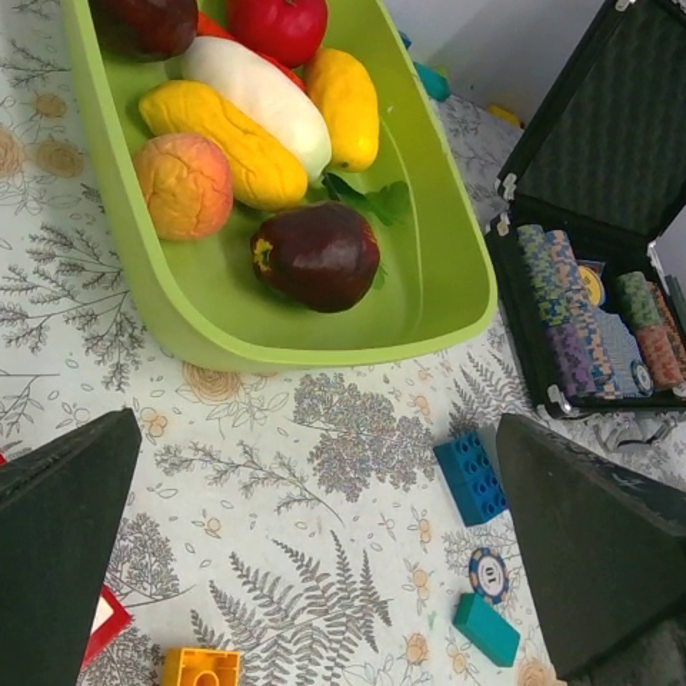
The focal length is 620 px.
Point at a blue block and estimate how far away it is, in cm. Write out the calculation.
Location: (473, 485)
Edge pixels: (454, 440), (488, 519)
Size in pixels = √((488 − 454)² + (519 − 440)²) = 86 px
True size ≈ 6.1 cm
Distance = focal length × true size / size in pixels = 620 × 6.1 / 86 = 44.0 cm
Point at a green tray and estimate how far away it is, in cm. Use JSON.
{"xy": [229, 310], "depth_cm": 40.4}
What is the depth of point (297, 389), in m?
0.414
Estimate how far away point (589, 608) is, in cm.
9.8
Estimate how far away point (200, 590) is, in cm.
32.7
